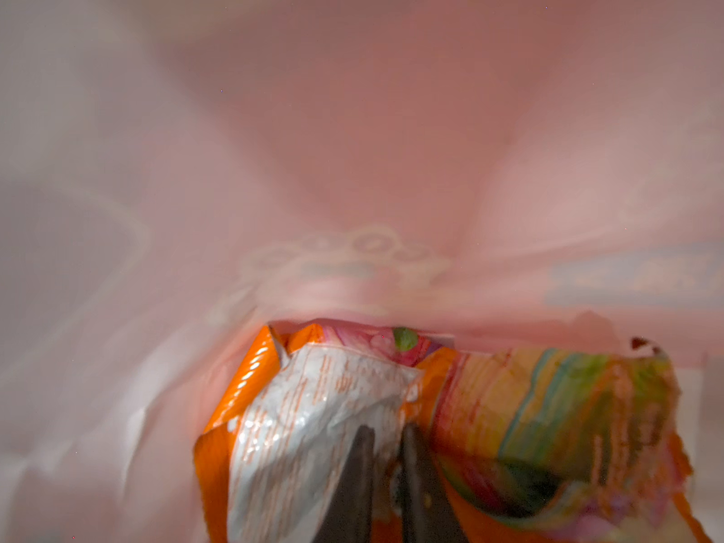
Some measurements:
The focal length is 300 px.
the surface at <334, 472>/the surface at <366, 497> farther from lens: surface at <334, 472>
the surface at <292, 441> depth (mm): 101
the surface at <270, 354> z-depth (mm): 117
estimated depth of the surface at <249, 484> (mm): 100
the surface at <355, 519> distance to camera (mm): 63
